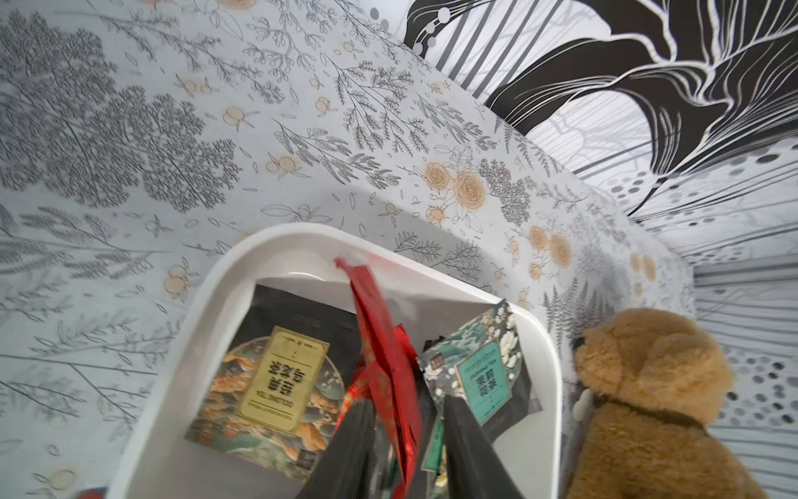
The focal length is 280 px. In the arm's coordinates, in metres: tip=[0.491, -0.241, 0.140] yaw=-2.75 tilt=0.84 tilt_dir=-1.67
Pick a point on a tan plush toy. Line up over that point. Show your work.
Tan plush toy: pixel (647, 389)
Going straight down, the gripper lands at: (404, 410)
Offset right in the picture: about 0.287 m
Offset up in the picture: about -0.026 m (measured parallel to the ground, though from here the point appears above the landing spot)
Picture right, in the arm's axes = (cos(yaw), sin(yaw)) = (cos(-2.75), sin(-2.75)) = (-0.924, -0.382)
Picture up, in the arm's axes = (-sin(yaw), cos(yaw)) = (0.382, -0.924)
Move = offset right * picture right + offset up * picture up = 0.287 * (-0.924, -0.382) + (-0.026) * (0.382, -0.924) = (-0.275, -0.086) m
New position = tip + move = (0.491, -0.241) + (-0.275, -0.086) = (0.216, -0.327) m
Distance to move = sqrt((-0.275)^2 + (-0.086)^2) = 0.288 m
Lined up before the move (within 0.02 m)? 0.288 >= 0.02, so no
